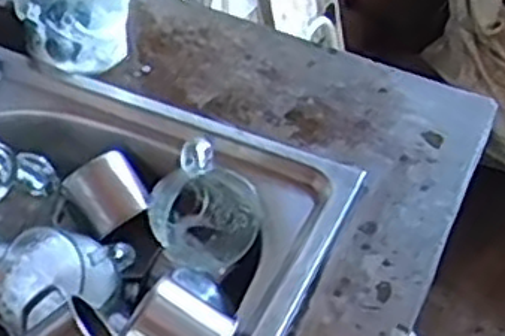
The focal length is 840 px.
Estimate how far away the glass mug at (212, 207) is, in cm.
70.4
